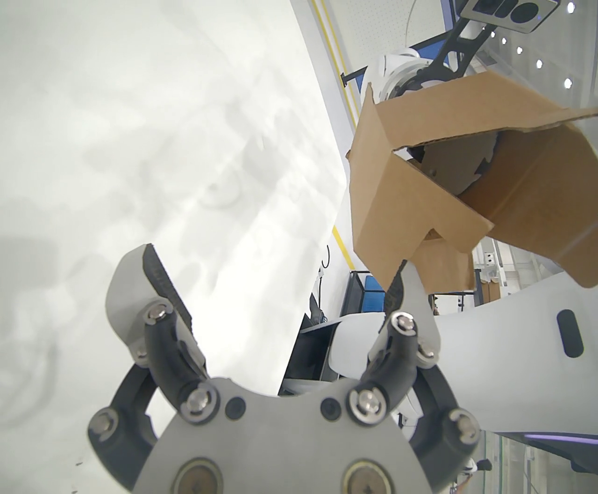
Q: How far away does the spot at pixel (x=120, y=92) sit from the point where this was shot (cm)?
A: 19.1
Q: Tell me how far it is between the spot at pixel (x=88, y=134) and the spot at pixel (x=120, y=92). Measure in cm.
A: 5.4
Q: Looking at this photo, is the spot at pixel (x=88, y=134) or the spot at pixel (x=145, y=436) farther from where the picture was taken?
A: spot at pixel (x=88, y=134)
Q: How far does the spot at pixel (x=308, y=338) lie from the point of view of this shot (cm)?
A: 86.2
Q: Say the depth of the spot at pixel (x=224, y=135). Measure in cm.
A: 29.7
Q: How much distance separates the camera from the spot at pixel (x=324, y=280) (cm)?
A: 187.5
